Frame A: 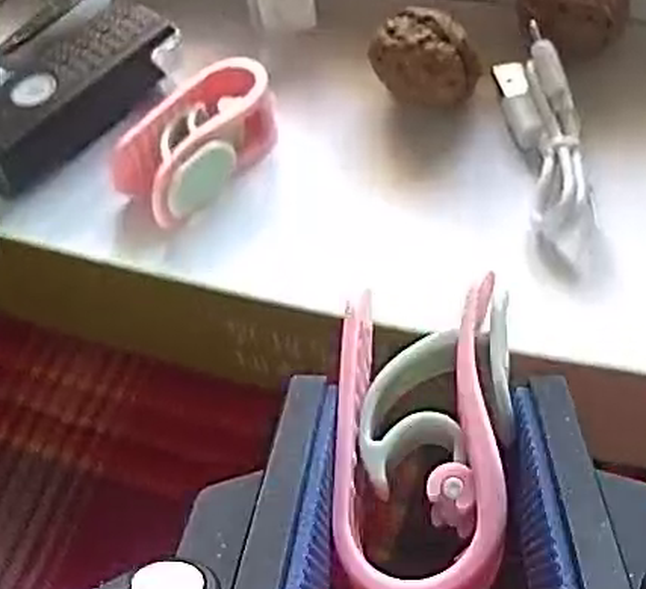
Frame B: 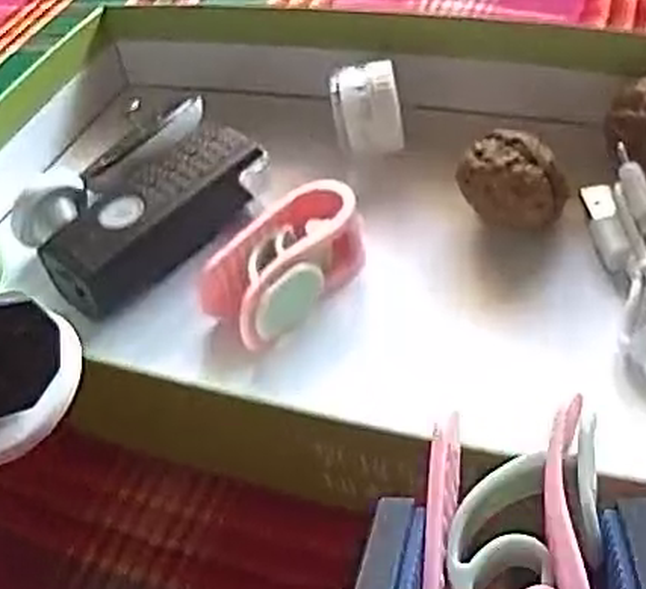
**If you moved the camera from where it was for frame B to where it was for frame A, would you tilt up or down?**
down

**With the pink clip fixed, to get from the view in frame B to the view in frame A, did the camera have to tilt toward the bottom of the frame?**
yes

